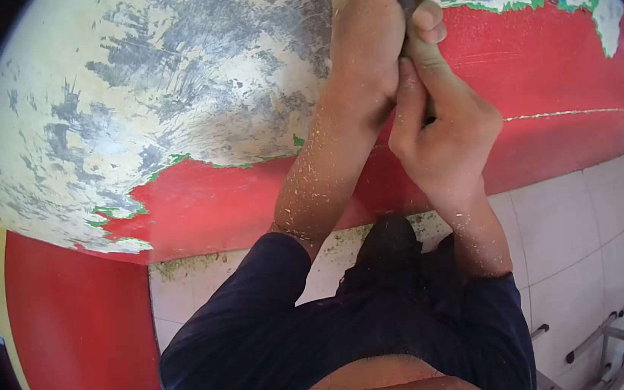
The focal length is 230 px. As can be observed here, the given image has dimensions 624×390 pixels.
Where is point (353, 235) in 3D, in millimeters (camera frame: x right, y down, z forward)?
(179, 177, 996)

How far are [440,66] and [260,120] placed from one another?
0.241 metres

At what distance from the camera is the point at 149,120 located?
244 millimetres

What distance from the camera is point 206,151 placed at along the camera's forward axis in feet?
1.142

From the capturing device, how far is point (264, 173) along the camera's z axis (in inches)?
17.53

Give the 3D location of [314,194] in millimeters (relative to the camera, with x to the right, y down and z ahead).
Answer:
(2, 0, 242)

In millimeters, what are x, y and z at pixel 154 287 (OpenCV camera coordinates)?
(-1278, 713, 1441)

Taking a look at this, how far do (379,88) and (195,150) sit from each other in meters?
0.304

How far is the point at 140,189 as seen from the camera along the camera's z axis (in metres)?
0.416

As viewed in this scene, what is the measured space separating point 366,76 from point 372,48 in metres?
0.021

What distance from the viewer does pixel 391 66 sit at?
4.90 inches

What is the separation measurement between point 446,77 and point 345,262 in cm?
94.2

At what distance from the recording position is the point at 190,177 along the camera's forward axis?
40.5cm

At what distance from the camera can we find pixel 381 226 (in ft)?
2.732

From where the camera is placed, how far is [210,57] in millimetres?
187

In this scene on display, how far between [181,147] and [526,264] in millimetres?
1218

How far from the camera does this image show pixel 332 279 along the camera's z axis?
976 mm
